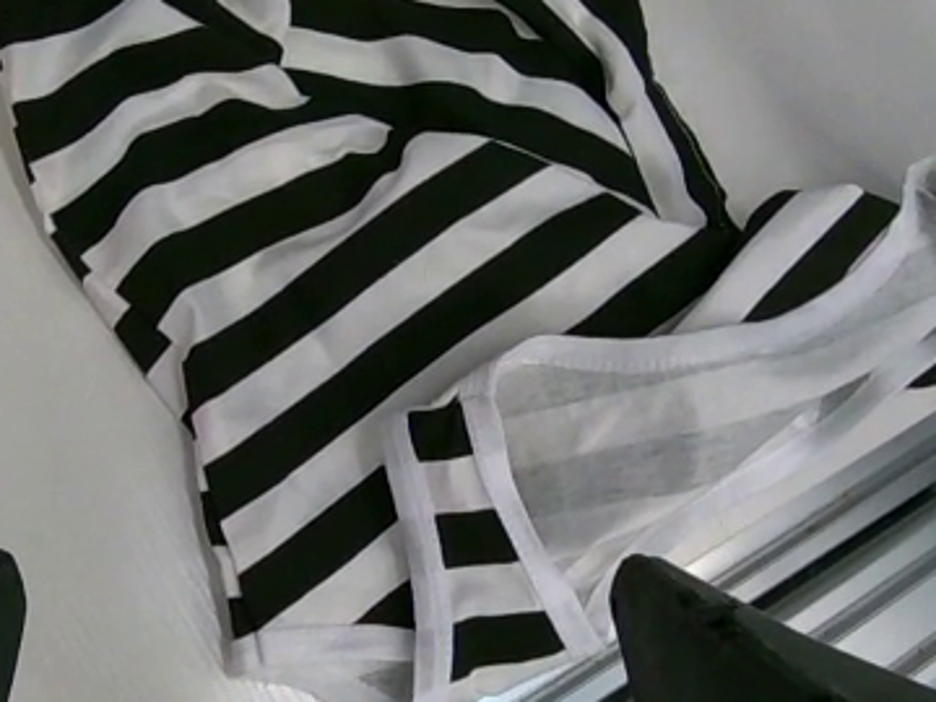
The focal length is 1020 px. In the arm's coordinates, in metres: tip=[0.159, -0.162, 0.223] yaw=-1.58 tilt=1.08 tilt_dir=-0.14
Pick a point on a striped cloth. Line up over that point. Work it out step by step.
Striped cloth: at (373, 183)
Going straight down, the gripper lands at: (188, 627)
Gap right in the picture ≈ 0.060 m
Gap up in the picture ≈ 0.165 m
Picture right, in the arm's axes = (cos(yaw), sin(yaw)) = (cos(-1.58), sin(-1.58)) = (-0.009, -1.000)
Picture up, in the arm's axes = (-sin(yaw), cos(yaw)) = (1.000, -0.009)
Move = gap right × picture right + gap up × picture up = 0.060 × (-0.009, -1.000) + 0.165 × (1.000, -0.009) = (0.164, -0.061) m
Target = tip + move = (0.159, -0.162) + (0.164, -0.061) = (0.323, -0.223) m
Distance to move = √(0.164² + (-0.061)²) = 0.175 m
Already lined up (within 0.02 m)? 0.175 ≥ 0.02, so no
